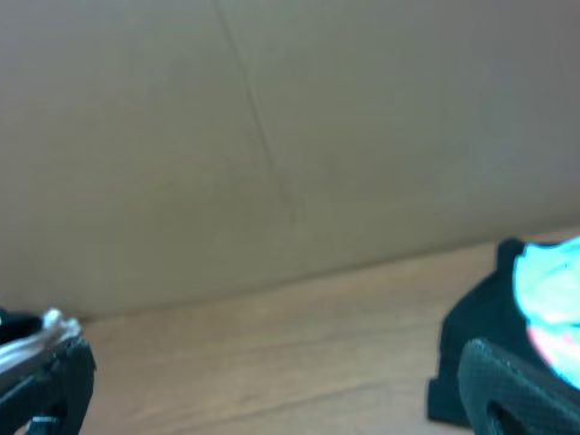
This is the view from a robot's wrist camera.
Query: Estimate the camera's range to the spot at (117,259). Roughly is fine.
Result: 75 centimetres
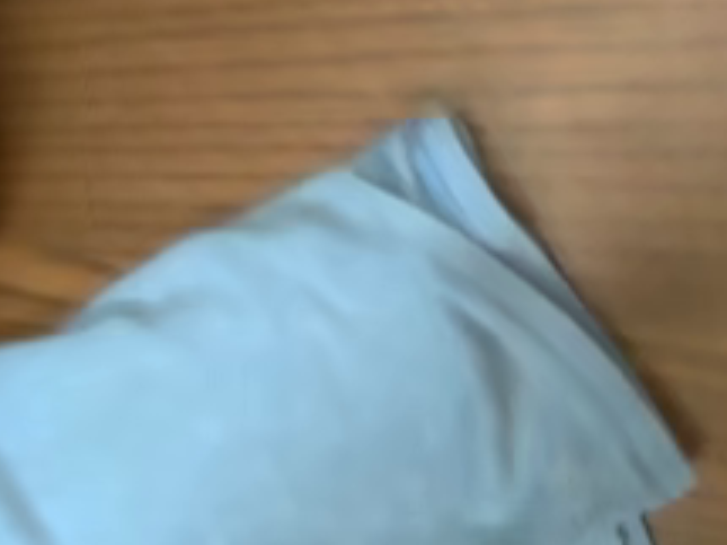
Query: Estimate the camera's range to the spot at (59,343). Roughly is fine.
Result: 31 centimetres
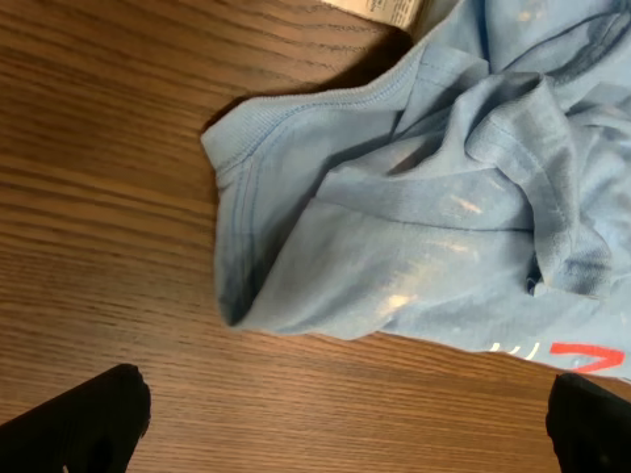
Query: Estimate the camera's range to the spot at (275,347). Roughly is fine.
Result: 22 centimetres
